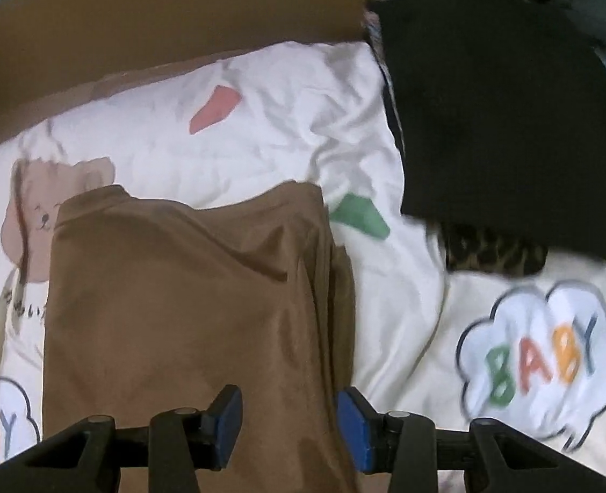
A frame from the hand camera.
Operator: In this image, which is closer: the black garment at column 506, row 119 or pixel column 215, row 191?
Robot: The closer one is the black garment at column 506, row 119.
Operator: How far is it from the black garment at column 506, row 119 over to pixel column 53, row 37? Report lengths in centimetres.
Robot: I'd say 65.8 centimetres.
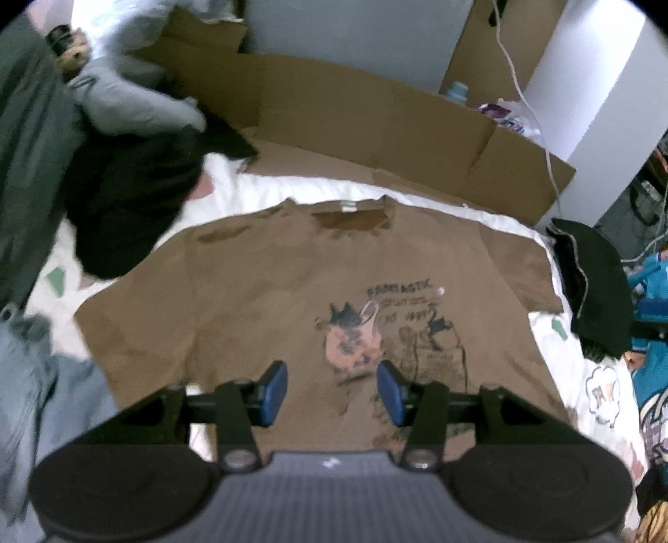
Operator: In this image, which is closer: pixel column 296, row 58 or pixel column 124, row 189?
Robot: The closer one is pixel column 124, row 189.
Operator: How far is it from the white bedding at column 419, row 202 over to pixel column 484, row 287? Report lengths in centimetres.
Robot: I'd say 21.8 centimetres.
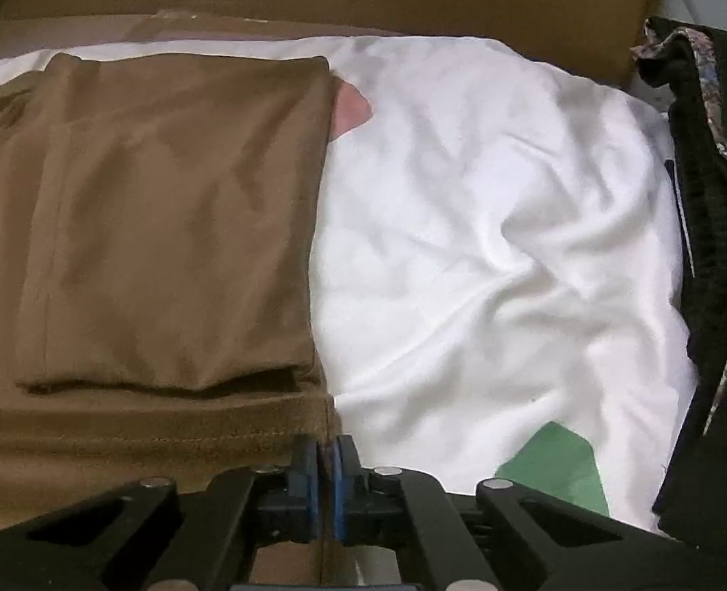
Operator: In this image, which is closer: pixel column 164, row 491 or pixel column 265, row 103?
Robot: The closer one is pixel column 164, row 491.
Operator: How far is it from pixel column 315, row 341 over to the white bedsheet at column 502, row 217? Report lengths in centimetres.
Robot: I'd say 10.8 centimetres.
